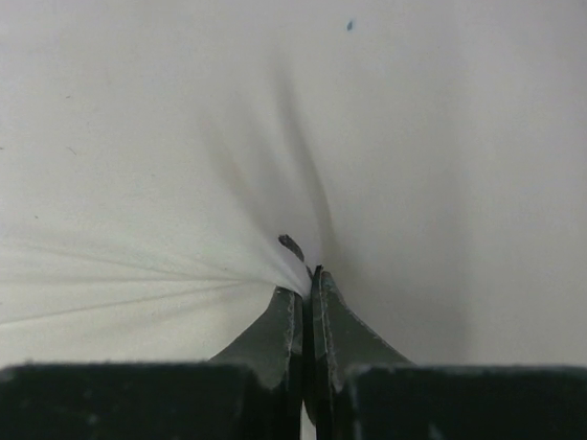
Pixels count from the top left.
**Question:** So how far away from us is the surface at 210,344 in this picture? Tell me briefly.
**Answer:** Around 17.4 cm.

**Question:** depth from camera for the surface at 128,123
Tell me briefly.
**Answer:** That's 19.3 cm.

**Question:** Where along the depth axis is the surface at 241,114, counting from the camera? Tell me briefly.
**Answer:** That's 18.9 cm.

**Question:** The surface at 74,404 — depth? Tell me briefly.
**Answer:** 3.3 cm.

